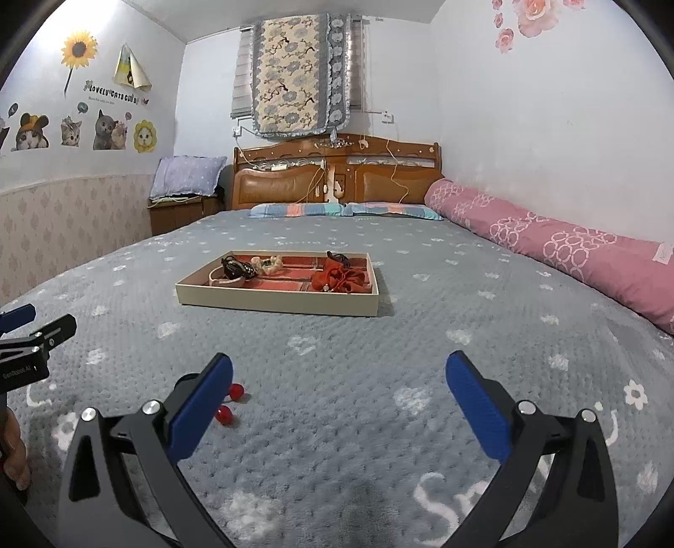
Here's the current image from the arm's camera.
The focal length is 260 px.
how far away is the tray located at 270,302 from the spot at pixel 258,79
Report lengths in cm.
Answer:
Estimated: 230.3 cm.
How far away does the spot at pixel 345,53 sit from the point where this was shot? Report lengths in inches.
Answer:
Roughly 64.8 in.
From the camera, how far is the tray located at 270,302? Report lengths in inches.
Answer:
It's 14.5 in away.
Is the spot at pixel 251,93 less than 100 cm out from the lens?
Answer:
No
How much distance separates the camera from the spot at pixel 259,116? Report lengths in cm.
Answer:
Its depth is about 184.2 cm.
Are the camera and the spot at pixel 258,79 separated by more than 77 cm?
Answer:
Yes
